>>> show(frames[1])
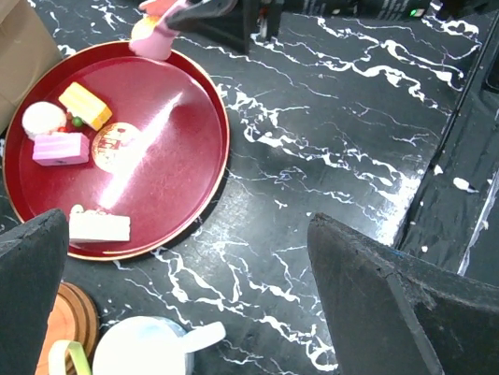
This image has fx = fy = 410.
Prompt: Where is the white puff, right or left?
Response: Left

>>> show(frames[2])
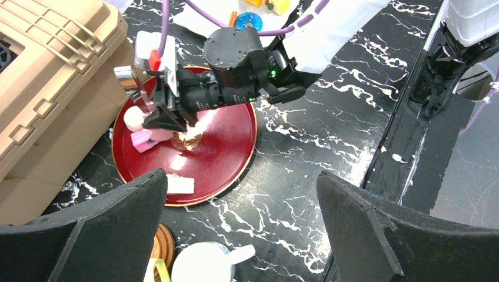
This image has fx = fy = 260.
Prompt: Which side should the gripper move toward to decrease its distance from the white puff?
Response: Left

